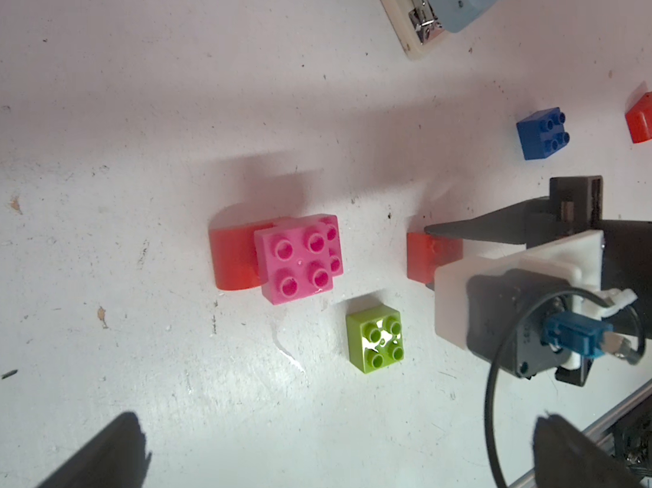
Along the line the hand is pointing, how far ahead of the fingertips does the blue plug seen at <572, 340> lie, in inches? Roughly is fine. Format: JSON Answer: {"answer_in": 2}
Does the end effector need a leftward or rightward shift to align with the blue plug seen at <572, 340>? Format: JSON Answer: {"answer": "right"}
